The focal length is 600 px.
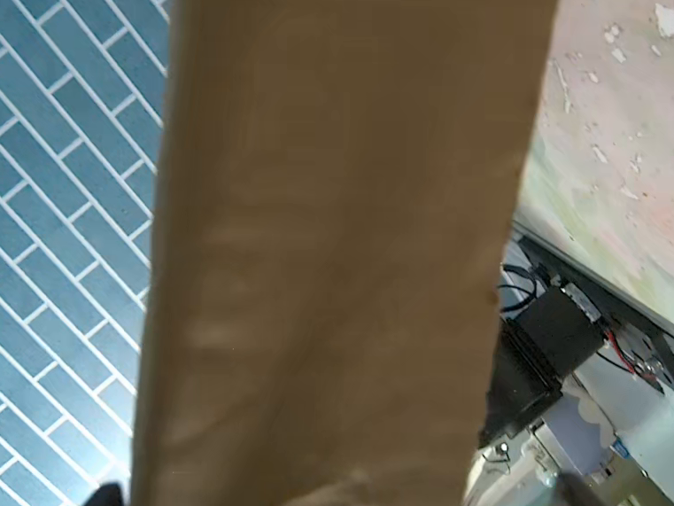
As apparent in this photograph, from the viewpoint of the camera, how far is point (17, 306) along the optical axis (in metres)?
0.761

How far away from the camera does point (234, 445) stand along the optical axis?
0.089m

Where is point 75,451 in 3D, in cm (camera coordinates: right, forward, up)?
(-34.9, 83.7, -24.2)

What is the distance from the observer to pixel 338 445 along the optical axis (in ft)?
0.305

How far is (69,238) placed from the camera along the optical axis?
2.446ft

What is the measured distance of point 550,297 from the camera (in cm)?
53.4

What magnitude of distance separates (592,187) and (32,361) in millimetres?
708

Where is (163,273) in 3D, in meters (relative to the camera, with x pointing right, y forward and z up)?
(-0.023, 0.081, -0.002)

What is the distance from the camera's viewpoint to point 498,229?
0.090 metres

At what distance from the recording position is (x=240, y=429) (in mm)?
88

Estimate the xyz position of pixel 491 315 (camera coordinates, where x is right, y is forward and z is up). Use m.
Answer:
(0.024, 0.094, -0.008)

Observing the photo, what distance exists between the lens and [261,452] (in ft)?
0.296

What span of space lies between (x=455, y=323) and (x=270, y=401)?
2.9 centimetres

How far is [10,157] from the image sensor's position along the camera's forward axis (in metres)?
0.704

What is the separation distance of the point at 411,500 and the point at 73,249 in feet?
2.420

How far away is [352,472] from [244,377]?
0.88 inches

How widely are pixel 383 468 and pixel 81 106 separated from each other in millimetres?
709

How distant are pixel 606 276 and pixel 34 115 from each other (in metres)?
0.632
